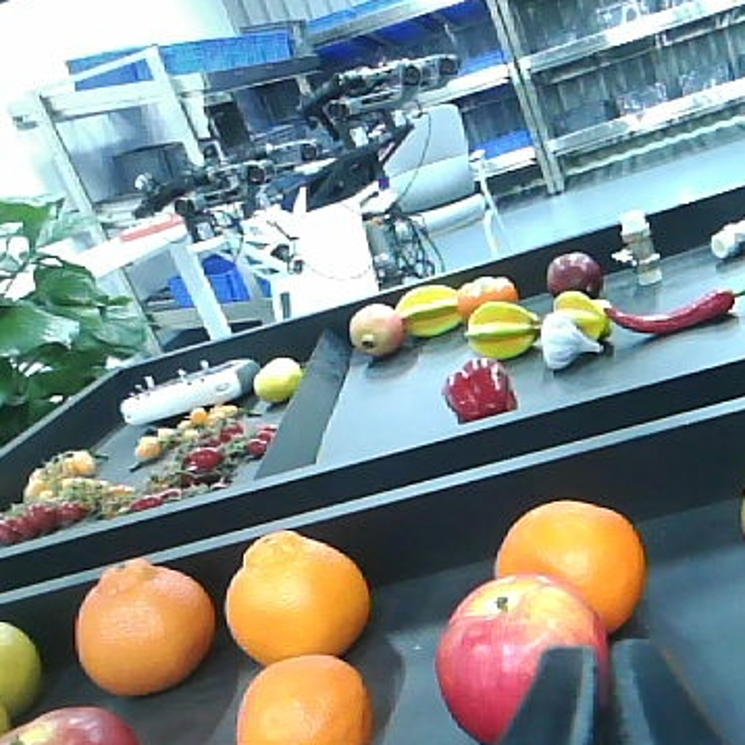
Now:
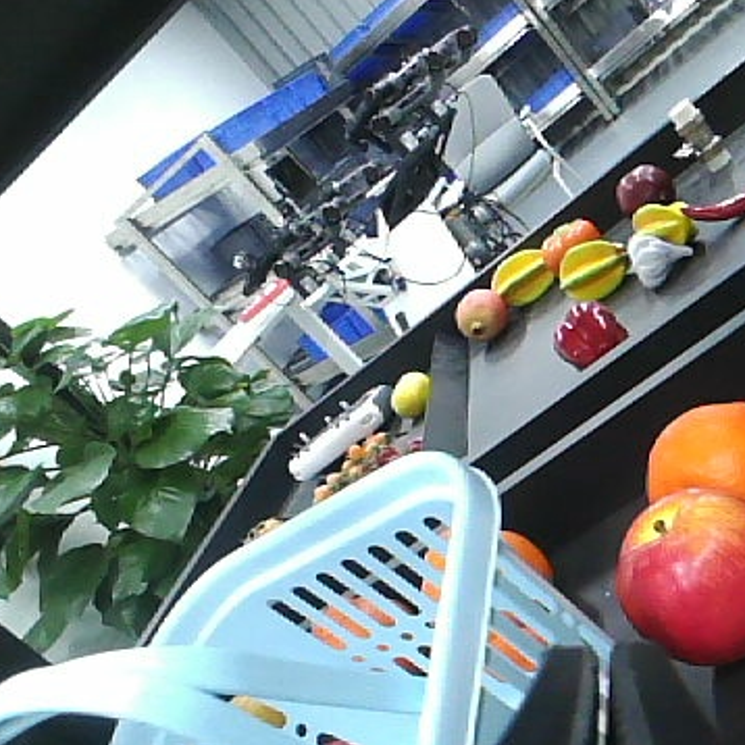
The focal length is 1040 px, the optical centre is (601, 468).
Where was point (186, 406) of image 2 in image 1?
[30, 304]
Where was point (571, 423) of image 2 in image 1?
[436, 469]
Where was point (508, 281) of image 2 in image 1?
[414, 309]
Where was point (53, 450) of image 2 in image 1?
out of view
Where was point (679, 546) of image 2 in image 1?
[515, 628]
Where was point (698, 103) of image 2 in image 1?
[649, 218]
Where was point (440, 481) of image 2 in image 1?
moved
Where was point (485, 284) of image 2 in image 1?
[391, 302]
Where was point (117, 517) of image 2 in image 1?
out of view
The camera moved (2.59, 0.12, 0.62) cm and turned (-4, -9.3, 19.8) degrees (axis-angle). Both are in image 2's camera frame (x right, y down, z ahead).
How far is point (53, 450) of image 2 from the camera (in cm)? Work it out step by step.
In image 1: out of view, so can't triangulate
Depth ≈ 230.7 cm
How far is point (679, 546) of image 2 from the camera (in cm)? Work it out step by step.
In image 1: (515, 628)
Lens distortion: small
Corrected for the turn = (515, 628) rotated by (4, 9.3, -19.8) degrees = (728, 547)
Shift in x = 728 − 679 = 49 px
Pixels from centre = 728 − 601 = 127 px
Depth = (focal length × move right − pixels from centre × move ahead) ÷ shift = (1040 × 2.59 − 127 × 0.62) ÷ 49 = (2693.6 − 78.74) ÷ 49 = 2614.86 ÷ 49 = 53.4 cm
